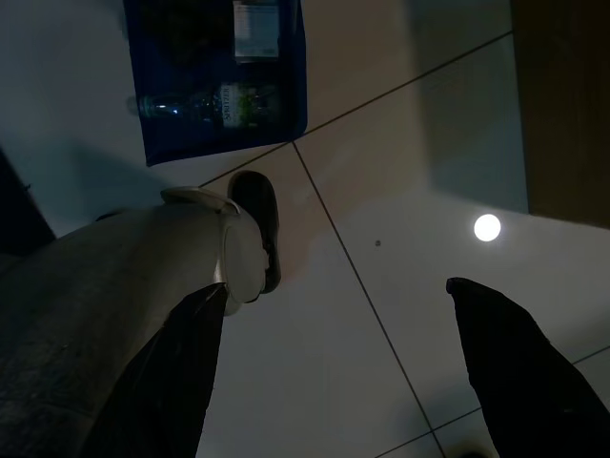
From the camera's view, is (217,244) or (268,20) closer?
(217,244)

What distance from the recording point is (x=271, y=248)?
59.8cm

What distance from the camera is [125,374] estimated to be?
7.4 cm

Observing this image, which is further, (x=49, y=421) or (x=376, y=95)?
(x=376, y=95)

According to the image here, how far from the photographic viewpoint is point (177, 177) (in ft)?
1.892

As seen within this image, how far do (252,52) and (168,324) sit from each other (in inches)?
20.22

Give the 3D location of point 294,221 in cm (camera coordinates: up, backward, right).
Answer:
(0.7, -60.6, -1.9)

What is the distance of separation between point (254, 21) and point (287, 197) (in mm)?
250

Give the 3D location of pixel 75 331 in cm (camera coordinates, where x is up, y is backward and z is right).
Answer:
(-3.1, -11.4, -6.9)

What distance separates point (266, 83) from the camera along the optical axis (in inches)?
20.86

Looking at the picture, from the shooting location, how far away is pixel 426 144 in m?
0.595

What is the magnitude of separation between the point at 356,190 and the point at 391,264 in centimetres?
13.3

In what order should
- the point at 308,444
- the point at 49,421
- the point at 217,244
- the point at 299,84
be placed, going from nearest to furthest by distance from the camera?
the point at 49,421
the point at 217,244
the point at 299,84
the point at 308,444

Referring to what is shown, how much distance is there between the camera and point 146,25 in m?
0.491

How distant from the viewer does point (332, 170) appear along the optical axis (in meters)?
0.590

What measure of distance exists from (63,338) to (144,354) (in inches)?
1.97

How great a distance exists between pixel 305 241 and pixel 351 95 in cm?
23.3

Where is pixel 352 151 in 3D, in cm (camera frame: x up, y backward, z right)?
(11.4, -58.4, 6.9)

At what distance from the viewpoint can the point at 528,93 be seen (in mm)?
580

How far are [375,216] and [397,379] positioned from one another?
285 mm

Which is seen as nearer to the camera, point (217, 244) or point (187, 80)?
point (217, 244)

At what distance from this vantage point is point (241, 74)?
0.538 meters

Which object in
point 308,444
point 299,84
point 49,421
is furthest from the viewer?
point 308,444
